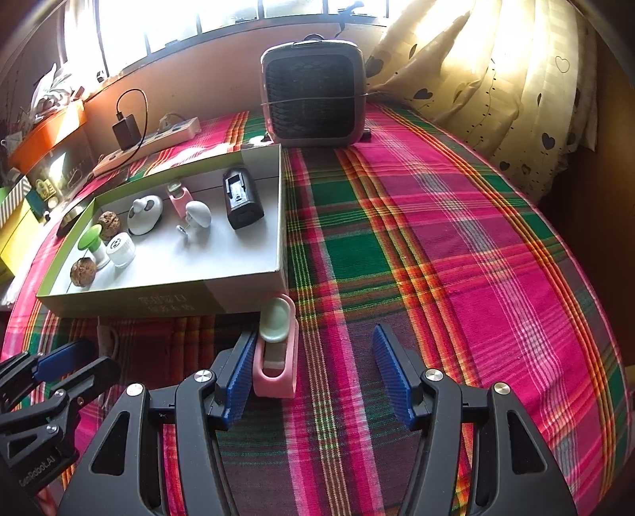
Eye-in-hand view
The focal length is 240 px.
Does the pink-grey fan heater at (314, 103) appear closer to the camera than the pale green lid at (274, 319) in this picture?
nope
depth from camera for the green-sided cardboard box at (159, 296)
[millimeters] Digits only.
114
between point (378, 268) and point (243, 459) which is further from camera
point (378, 268)
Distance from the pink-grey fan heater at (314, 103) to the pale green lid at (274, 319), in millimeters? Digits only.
227
